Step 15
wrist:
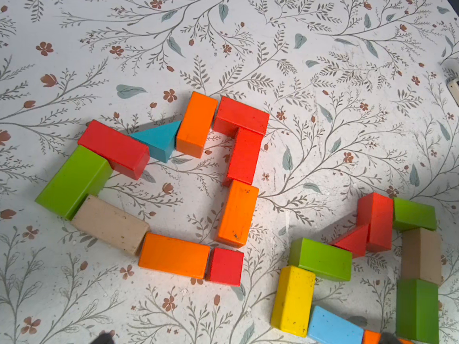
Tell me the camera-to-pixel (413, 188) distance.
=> 0.359 metres.
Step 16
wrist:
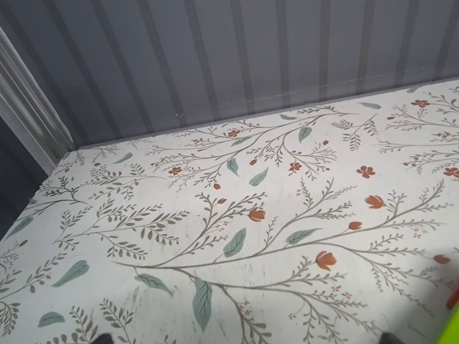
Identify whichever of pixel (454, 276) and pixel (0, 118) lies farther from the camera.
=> Pixel (0, 118).
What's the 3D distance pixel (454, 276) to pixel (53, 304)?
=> 0.305 metres.
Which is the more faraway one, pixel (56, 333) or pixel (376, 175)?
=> Pixel (376, 175).
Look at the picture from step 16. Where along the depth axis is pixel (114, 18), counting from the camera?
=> 0.365 metres.
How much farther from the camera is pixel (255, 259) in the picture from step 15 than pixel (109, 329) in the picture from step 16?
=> 0.089 metres.
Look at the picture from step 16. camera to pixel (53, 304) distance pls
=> 0.221 metres.
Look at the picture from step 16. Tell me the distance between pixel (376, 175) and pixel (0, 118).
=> 0.480 metres.
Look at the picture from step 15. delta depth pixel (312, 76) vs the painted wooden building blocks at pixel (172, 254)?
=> 0.152 metres.
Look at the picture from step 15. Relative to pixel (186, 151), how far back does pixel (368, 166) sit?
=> 0.055 metres.
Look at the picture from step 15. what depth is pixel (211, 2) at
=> 0.401 metres.
